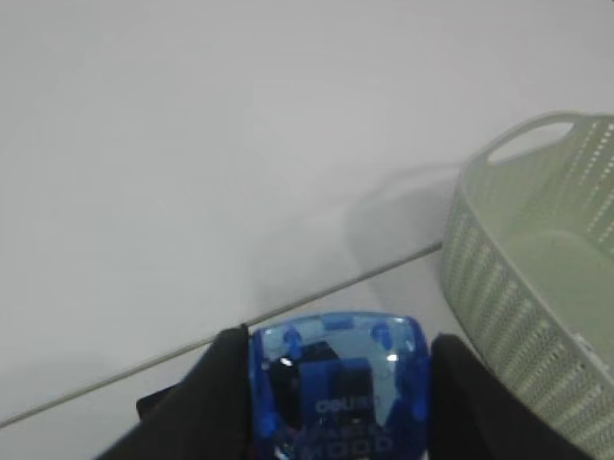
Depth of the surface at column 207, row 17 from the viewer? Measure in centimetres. 52.4
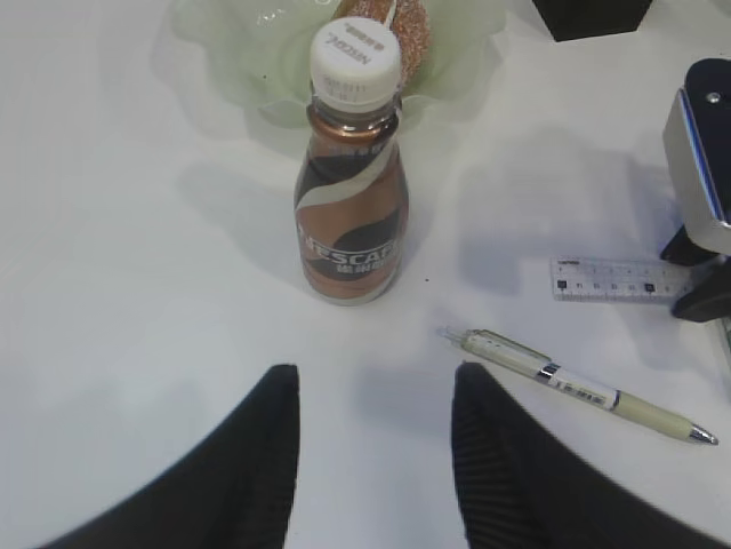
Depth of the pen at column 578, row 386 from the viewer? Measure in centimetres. 30.1
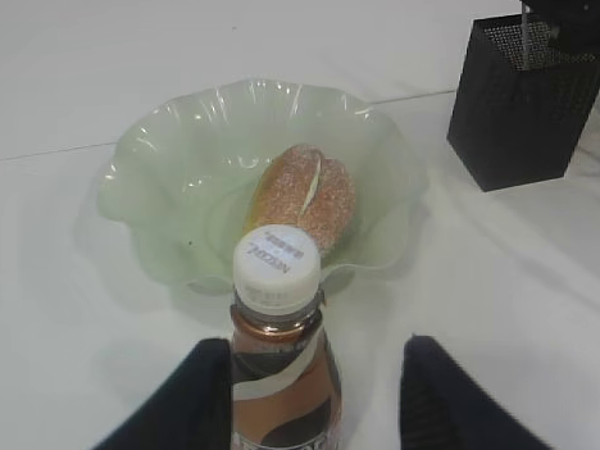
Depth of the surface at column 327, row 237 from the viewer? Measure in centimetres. 40.4
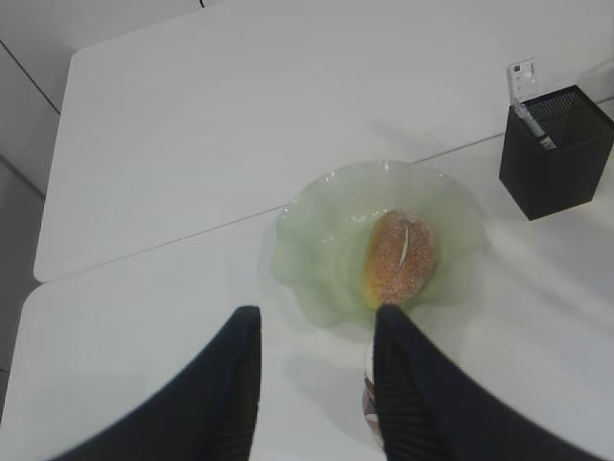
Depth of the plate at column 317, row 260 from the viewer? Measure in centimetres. 53.4
